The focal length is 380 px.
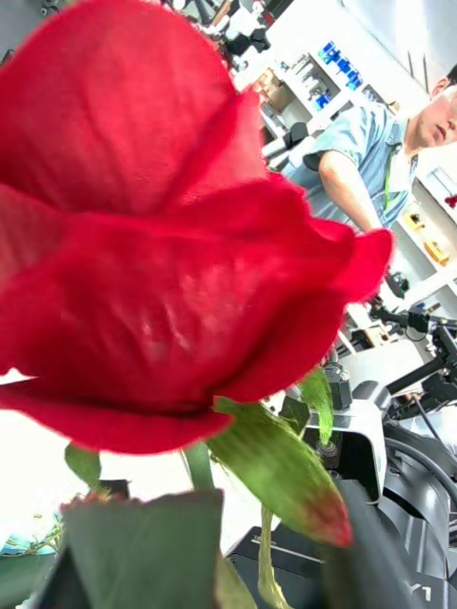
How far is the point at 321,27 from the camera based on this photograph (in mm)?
4638

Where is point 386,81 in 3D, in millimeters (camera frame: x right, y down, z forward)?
(1799, -2527, 4170)

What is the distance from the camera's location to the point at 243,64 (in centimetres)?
347.7

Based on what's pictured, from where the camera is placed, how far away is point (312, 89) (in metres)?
5.445

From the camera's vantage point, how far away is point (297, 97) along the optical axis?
554.2 centimetres

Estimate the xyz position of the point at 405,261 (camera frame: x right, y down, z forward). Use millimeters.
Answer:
(2373, -580, 4944)

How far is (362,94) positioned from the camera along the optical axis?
4532 millimetres

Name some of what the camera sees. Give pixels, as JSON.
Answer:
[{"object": "red rose", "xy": [171, 219]}]

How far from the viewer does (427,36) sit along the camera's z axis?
3597 millimetres

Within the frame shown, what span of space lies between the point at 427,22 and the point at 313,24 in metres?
1.663

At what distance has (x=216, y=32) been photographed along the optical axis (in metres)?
3.608

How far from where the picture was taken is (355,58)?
4385 mm

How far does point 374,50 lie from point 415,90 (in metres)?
0.690
